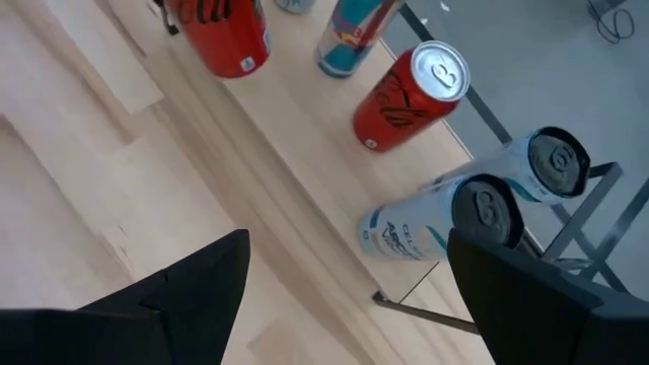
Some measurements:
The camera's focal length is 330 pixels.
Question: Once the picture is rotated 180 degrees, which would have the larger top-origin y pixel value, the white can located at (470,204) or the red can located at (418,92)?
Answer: the red can

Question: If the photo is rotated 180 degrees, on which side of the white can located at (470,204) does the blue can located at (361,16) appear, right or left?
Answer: right

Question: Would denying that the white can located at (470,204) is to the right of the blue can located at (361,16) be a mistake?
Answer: yes

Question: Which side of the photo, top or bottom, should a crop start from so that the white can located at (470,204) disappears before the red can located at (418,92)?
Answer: bottom

